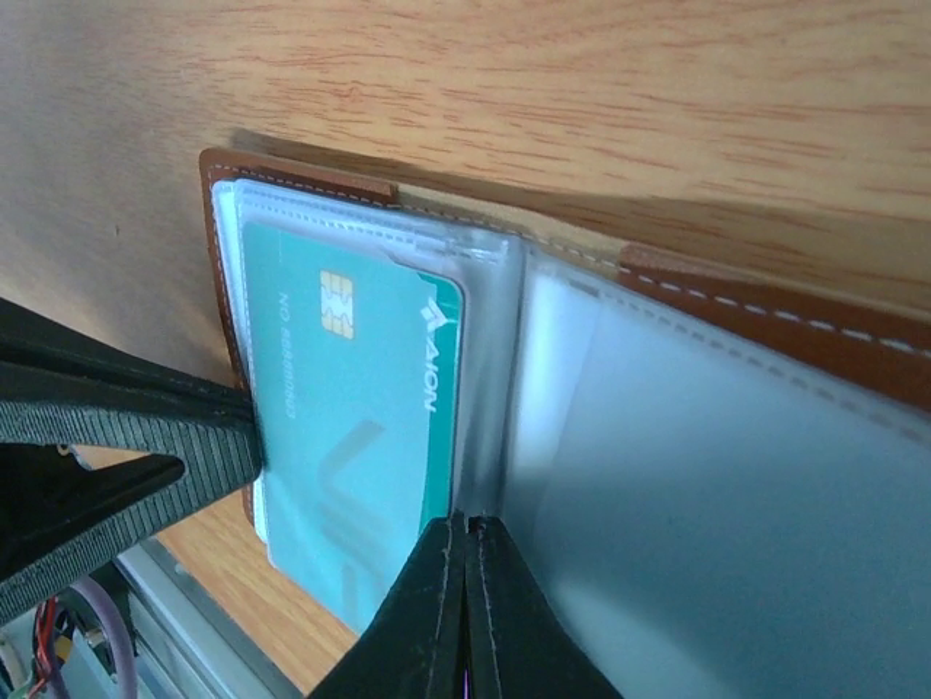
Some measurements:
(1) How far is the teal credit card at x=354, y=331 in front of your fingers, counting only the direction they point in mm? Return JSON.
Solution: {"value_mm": 18}
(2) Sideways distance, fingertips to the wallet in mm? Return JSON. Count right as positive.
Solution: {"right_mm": 29}
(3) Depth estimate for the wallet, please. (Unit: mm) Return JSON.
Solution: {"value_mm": 72}
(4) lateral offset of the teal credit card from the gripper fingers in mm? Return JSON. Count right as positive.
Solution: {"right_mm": -19}
